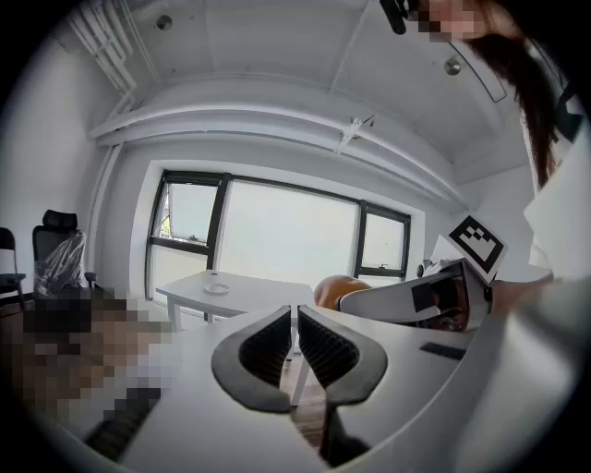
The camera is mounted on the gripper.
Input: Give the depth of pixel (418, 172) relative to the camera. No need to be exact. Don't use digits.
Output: four feet
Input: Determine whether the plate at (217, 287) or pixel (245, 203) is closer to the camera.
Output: the plate at (217, 287)
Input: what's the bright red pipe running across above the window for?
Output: the pipe above the window is actually white, not red, and you can't tell from the photo what it's for.
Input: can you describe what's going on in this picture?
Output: it's a fisheye view of a mostly white room, with a dark gripper in the foreground and a person partly in view on the right. there's a white table near a wide window, and some chairs over on the left. pipes run along the walls and ceiling, and a few patches of the picture are pixelated.
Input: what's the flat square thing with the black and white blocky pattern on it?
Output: it's a printed marker tag, the kind cameras use for tracking.
